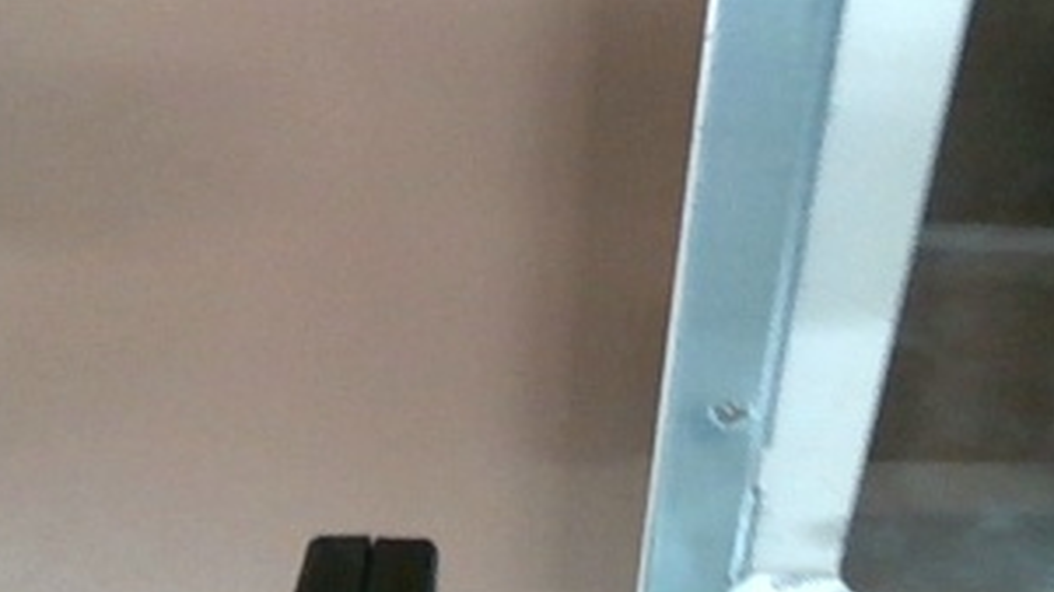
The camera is 227mm above the table.
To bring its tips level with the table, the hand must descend 121mm.
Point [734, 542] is 39mm above the table.
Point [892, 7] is 39mm above the table.
